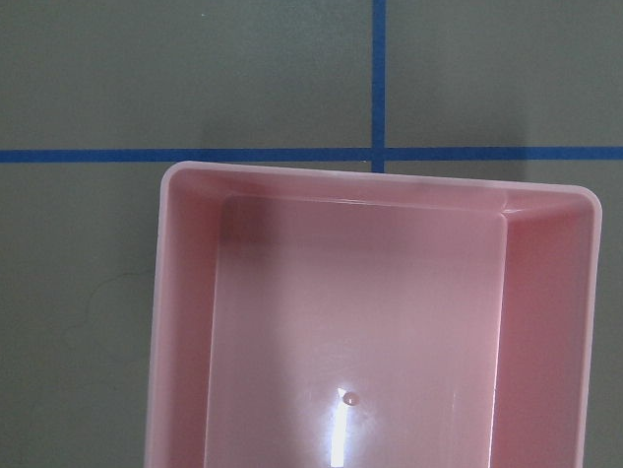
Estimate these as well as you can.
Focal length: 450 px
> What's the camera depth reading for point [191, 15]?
I'd say 0.355 m.
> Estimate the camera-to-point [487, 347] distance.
It's about 0.351 m away.
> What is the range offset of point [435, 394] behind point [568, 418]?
By about 0.090 m.
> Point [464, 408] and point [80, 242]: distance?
It's about 0.328 m.
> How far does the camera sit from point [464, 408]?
Its depth is about 0.352 m.
